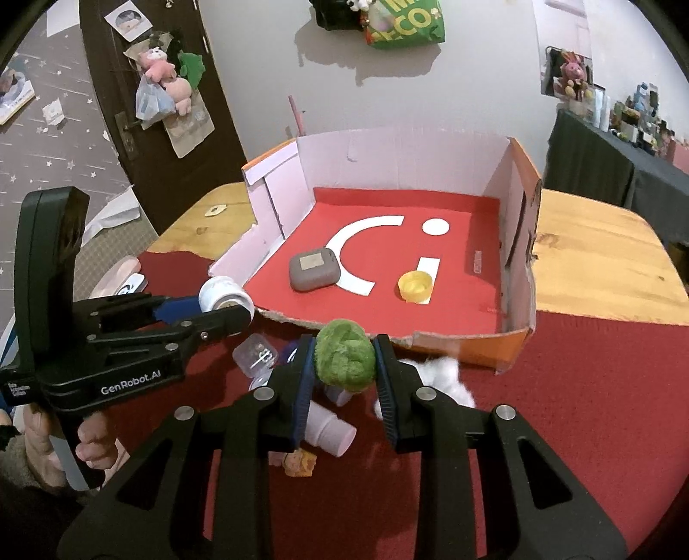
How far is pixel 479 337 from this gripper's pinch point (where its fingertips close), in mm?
75

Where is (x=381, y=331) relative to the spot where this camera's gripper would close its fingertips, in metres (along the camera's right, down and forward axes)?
(0.030, 0.008, 0.078)

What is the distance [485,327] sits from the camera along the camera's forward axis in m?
0.180

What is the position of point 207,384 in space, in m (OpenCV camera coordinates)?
(-0.123, 0.099, 0.205)

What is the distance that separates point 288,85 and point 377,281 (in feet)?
4.624

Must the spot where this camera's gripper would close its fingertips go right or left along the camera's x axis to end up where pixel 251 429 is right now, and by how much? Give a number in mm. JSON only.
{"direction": "left", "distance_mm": 25}

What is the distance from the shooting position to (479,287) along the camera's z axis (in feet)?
0.712

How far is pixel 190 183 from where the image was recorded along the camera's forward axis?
49.19 inches

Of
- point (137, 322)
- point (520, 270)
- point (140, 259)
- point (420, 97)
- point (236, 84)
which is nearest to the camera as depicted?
point (137, 322)

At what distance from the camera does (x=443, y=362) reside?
0.536ft

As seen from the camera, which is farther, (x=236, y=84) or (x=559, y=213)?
(x=236, y=84)

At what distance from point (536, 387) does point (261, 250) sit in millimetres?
312

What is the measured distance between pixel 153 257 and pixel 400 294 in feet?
1.471

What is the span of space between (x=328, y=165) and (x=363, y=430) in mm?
313

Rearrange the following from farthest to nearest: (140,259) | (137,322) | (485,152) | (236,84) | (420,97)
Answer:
(236,84)
(420,97)
(140,259)
(485,152)
(137,322)

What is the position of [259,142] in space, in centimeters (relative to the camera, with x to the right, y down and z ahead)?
(-53.2, -85.1, 149.9)

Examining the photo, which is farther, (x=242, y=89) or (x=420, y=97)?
(x=242, y=89)

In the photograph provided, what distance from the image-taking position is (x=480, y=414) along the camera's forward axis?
0.222ft

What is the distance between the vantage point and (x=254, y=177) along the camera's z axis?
0.884ft

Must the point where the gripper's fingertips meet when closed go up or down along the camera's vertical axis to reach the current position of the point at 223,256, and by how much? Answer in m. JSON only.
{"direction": "up", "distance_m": 0.056}

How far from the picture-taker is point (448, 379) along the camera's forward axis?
15.6 centimetres

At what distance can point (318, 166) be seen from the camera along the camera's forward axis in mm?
344

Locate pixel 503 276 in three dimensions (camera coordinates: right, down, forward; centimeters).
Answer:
(15.4, 0.1, 22.3)

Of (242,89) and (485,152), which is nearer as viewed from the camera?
(485,152)

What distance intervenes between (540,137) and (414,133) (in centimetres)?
115.6

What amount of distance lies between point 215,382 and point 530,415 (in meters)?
0.257

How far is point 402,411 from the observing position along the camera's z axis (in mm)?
71
